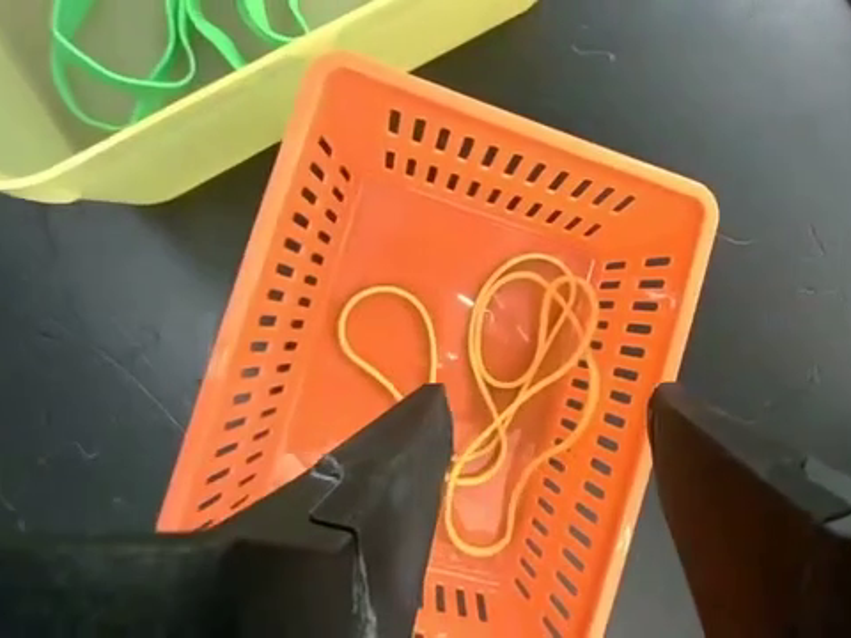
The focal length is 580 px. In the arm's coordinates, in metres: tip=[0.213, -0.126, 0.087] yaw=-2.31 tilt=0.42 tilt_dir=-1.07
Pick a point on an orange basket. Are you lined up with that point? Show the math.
Orange basket: pixel (470, 362)
Where the gripper would land: (494, 382)
Offset right in the image ≈ -0.009 m
Offset up in the image ≈ 0.007 m
Image right, in the arm's axes = (cos(yaw), sin(yaw)) = (cos(-2.31), sin(-2.31)) = (-0.674, -0.739)
Image up, in the arm's axes = (-sin(yaw), cos(yaw)) = (0.739, -0.674)
Move = offset right × image right + offset up × image up = -0.009 × (-0.674, -0.739) + 0.007 × (0.739, -0.674) = (0.011, 0.002) m
Goal = tip + move = (0.213, -0.126) + (0.011, 0.002) = (0.224, -0.124) m
Length of the move = √(0.011² + 0.002²) = 0.011 m
Lined up (within 0.02 m)? 0.011 < 0.02, so yes
